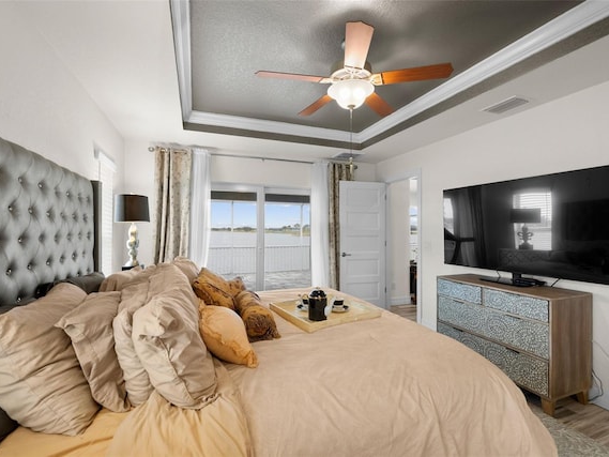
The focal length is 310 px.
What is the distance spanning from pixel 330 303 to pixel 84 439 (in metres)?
1.78

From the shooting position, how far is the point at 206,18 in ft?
6.89

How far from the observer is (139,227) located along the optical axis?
4.19 meters

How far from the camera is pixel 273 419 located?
1163mm

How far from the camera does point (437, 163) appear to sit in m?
4.00

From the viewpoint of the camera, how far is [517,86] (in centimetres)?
240

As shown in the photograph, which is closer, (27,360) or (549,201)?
(27,360)

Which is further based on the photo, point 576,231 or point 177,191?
point 177,191

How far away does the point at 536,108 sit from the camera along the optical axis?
279 cm

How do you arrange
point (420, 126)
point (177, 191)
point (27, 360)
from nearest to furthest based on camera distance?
point (27, 360), point (420, 126), point (177, 191)

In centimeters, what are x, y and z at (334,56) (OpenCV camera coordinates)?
(25, -139, 249)

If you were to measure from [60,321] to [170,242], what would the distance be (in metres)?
3.19

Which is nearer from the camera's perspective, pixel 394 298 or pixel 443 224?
pixel 443 224

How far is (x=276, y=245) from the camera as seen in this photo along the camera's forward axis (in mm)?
5051

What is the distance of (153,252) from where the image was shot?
420 cm

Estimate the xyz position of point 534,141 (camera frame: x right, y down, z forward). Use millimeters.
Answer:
(2168, -815, 2821)

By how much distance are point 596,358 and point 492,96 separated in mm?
2268

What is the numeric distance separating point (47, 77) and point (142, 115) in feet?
4.18

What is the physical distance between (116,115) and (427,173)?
3722mm

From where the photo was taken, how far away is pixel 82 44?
6.58ft

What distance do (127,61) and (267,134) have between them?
2003 mm

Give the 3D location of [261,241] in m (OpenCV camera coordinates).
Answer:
(-0.66, 0.20, 4.91)

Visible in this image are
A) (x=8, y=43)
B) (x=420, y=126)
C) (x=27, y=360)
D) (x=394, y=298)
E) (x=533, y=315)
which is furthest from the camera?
(x=394, y=298)
